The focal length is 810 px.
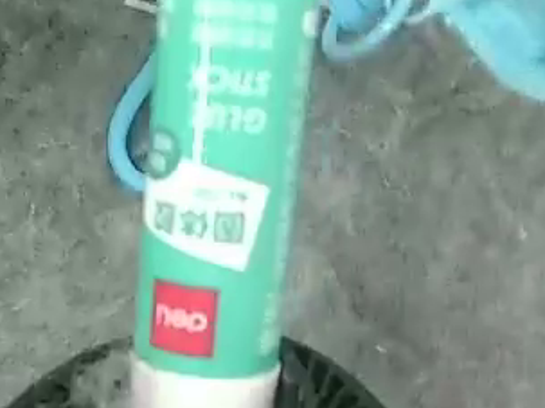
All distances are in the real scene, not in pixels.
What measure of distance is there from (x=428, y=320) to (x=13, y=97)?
15.1cm

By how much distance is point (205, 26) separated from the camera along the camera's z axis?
3.93 inches

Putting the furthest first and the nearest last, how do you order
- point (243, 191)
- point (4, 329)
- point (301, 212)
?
point (301, 212)
point (4, 329)
point (243, 191)

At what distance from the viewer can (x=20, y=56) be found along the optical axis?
240 mm

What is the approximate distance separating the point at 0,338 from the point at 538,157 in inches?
7.40

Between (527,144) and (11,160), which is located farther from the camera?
(527,144)

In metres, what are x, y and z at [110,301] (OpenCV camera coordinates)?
(-0.049, 0.030, 0.246)

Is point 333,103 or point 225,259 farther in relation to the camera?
point 333,103

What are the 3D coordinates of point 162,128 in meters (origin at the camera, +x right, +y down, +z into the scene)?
(-0.014, -0.010, 0.105)

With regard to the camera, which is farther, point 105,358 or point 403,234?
point 403,234

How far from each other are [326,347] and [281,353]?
0.144 meters

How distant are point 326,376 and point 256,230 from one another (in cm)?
2.6

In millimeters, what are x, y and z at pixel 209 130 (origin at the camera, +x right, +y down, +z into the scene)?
(-8, -9, 102)

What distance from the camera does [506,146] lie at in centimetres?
28.2

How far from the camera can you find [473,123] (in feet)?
0.916

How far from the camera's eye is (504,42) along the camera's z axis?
0.547ft

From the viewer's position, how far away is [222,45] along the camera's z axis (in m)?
0.100

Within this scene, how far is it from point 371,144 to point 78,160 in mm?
95

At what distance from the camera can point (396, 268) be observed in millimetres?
271

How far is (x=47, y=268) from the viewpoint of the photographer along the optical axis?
24.1cm

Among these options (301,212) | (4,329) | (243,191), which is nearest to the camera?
(243,191)

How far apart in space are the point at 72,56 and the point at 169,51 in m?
0.151

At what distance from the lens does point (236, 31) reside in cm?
10.0
